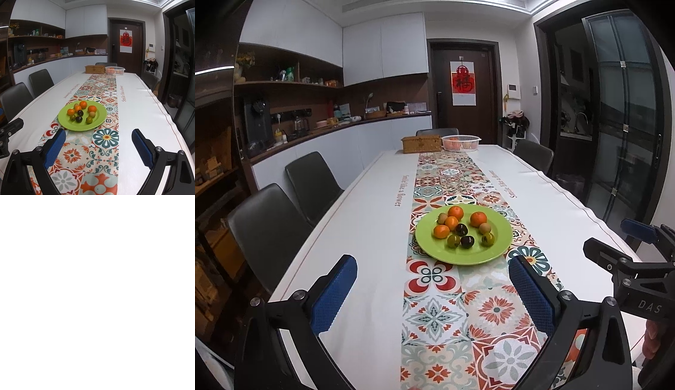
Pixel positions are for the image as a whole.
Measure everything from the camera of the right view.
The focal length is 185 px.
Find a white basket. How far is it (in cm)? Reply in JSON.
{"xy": [460, 142], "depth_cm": 110.9}
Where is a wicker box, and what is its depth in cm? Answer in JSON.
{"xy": [421, 144], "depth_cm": 117.4}
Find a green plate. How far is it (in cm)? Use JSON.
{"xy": [500, 240], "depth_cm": 37.7}
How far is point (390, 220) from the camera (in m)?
0.505
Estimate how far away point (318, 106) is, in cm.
167.7
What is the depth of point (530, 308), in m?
0.075
